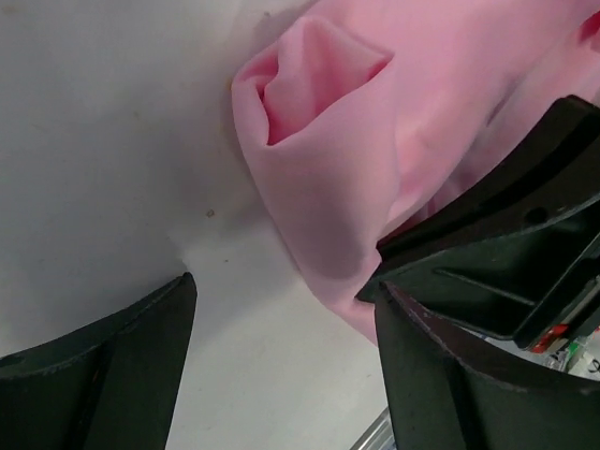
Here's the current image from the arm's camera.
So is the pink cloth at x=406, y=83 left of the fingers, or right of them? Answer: right
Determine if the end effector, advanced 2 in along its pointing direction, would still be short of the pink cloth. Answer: yes
